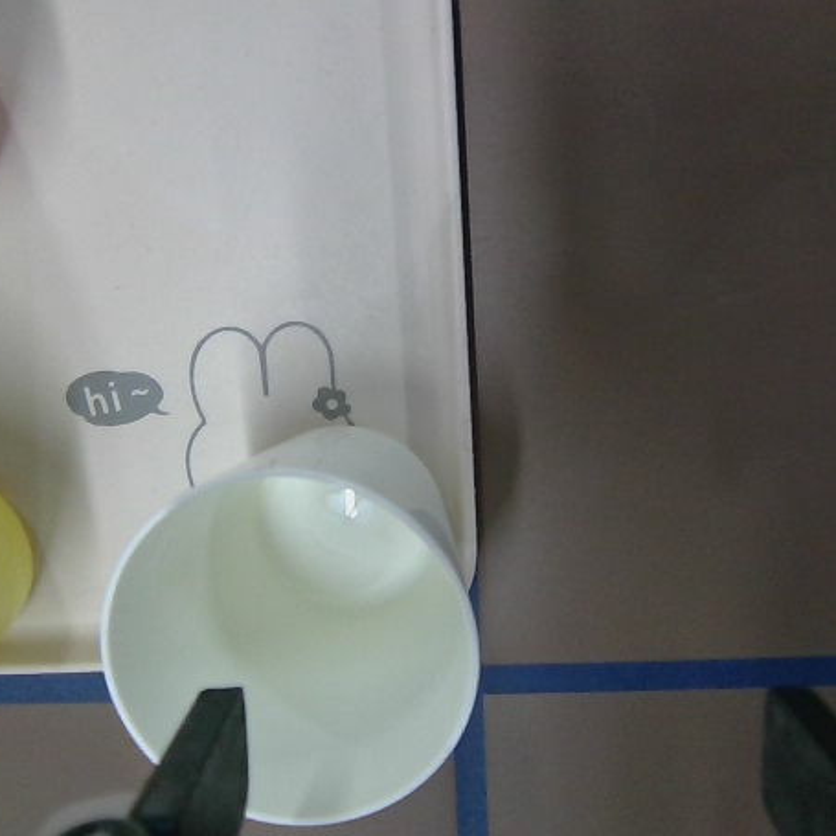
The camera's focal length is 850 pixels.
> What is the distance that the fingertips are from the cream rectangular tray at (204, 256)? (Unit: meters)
0.15 m
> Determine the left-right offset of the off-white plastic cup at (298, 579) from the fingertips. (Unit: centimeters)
Left by 6 cm
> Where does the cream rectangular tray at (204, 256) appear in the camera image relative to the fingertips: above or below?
Above
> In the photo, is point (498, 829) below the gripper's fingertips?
Yes
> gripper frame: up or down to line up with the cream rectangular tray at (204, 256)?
Up
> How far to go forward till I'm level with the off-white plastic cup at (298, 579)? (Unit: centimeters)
10 cm
